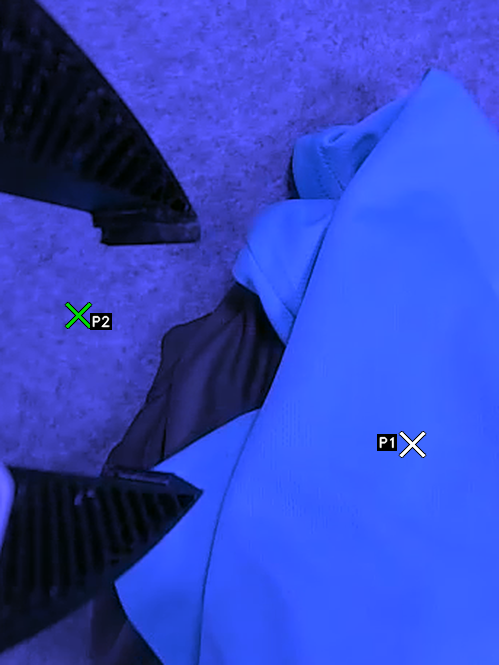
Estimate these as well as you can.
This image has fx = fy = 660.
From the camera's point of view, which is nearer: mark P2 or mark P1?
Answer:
mark P1
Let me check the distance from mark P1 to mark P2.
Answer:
0.138m
